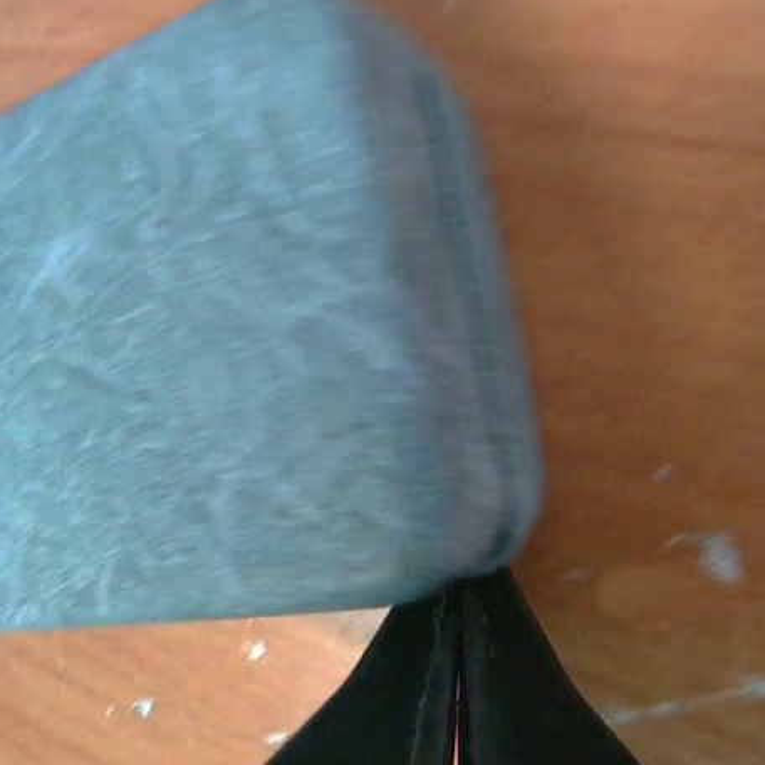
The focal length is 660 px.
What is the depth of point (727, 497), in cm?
8.4
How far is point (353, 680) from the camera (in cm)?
6.2
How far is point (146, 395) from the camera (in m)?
0.07
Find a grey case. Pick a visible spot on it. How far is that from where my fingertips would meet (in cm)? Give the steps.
Where the fingertips would meet: pixel (465, 583), depth ≈ 9.6 cm
Grey case: pixel (223, 383), depth ≈ 7.1 cm
Forward = object depth − fingertip depth = 7.1 − 9.6 = -2.5 cm
Right of the fingertips ≈ -2.6 cm
Down from the fingertips ≈ -3.0 cm
Total distance = √(forward² + right² + down²) = √((-2.5)² + (-2.6)² + (-3.0)²) = 4.7 cm
